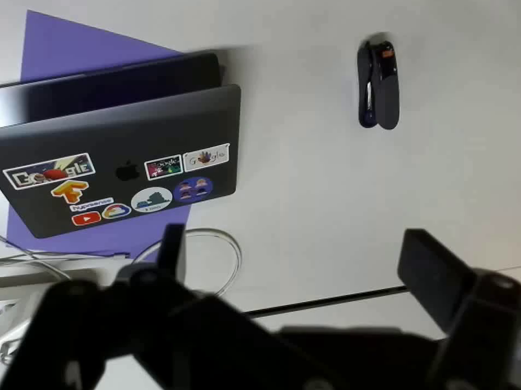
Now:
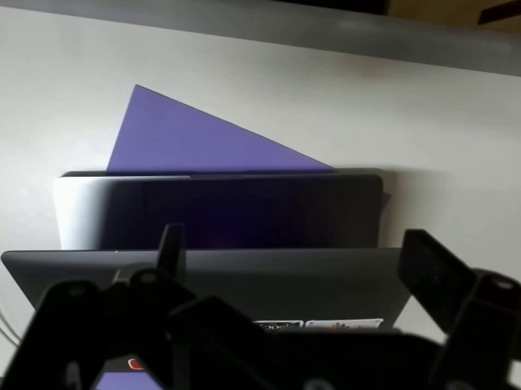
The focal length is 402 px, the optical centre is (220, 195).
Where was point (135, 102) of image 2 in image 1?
[30, 25]
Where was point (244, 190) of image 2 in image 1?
[125, 78]
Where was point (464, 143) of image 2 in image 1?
[264, 21]
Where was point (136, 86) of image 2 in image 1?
[28, 11]
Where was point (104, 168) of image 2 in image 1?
[18, 78]
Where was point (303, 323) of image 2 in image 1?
[181, 157]
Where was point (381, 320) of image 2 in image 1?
[228, 144]
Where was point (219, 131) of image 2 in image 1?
[98, 37]
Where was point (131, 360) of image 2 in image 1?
[74, 215]
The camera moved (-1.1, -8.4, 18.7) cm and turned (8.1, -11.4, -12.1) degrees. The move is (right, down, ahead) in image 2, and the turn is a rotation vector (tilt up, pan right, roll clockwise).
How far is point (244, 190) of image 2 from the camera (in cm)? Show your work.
Match in image 1: (125, 78)
Lens distortion: small
Without the rotation = (125, 78) rotated by (-8.1, 11.4, 12.1) degrees = (227, 131)
Shift in y = 131 − 190 = -59 px
Pixels from centre = 131 − 195 = -64 px
Depth = (focal length × move down − pixels from centre × move ahead) ÷ shift = (402 × (-8.4) − (-64) × 18.7) ÷ (-59) = (-3376.8 − (-1196.8)) ÷ (-59) = -2180 ÷ (-59) = 36.9 cm
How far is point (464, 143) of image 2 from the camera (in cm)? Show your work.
Match in image 1: (264, 21)
Lens distortion: small
Without the rotation = (264, 21) rotated by (-8.1, 11.4, 12.1) degrees = (374, 99)
Shift in x = 374 − 464 = -90 px
Pixels from centre = 374 − 220 = 154 px
Depth = (focal length × move right − pixels from centre × move ahead) ÷ shift = (402 × (-1.1) − 154 × 18.7) ÷ (-90) = (-442.2 − 2879.8) ÷ (-90) = -3322 ÷ (-90) = 36.9 cm
